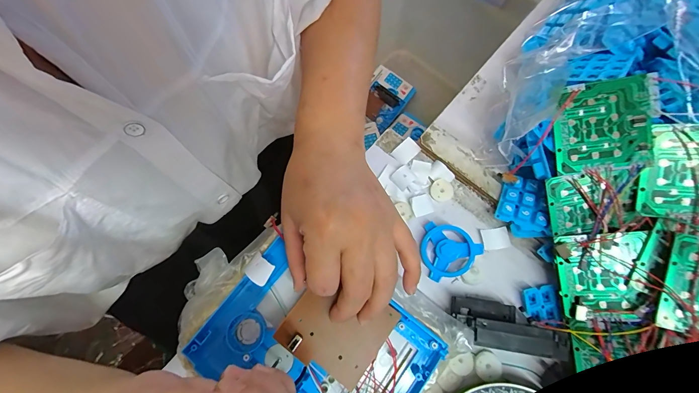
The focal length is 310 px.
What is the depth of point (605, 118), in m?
0.249
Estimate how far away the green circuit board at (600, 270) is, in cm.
26.1
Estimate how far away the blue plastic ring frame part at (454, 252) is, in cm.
29.5
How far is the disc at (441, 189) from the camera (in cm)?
32.0
